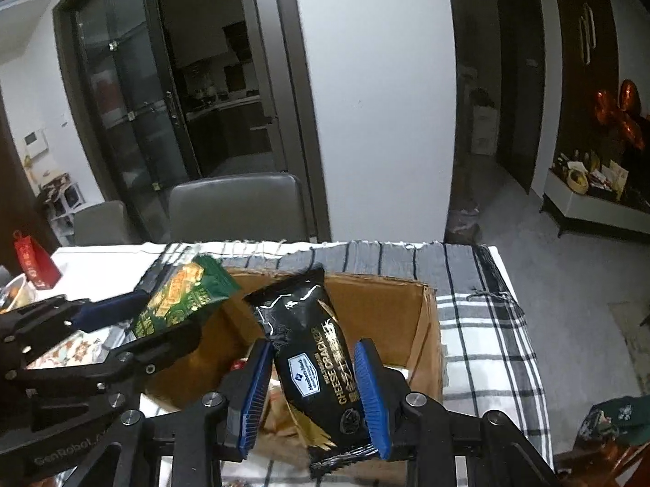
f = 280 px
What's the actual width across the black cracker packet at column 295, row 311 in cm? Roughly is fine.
3 centimeters.
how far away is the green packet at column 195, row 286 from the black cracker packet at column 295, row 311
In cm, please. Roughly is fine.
7 centimeters.
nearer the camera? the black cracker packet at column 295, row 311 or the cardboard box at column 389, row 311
The black cracker packet.
